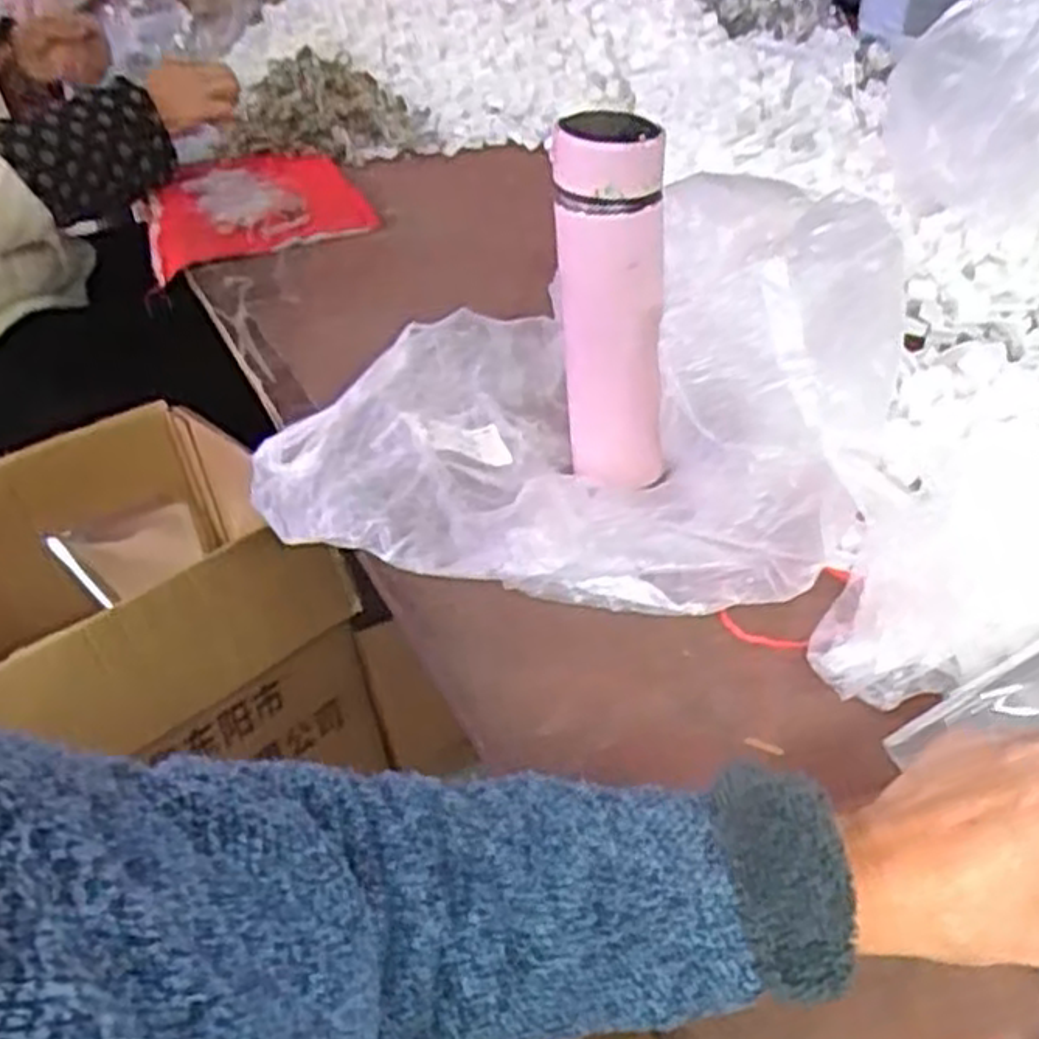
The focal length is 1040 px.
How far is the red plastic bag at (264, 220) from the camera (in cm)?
113.4
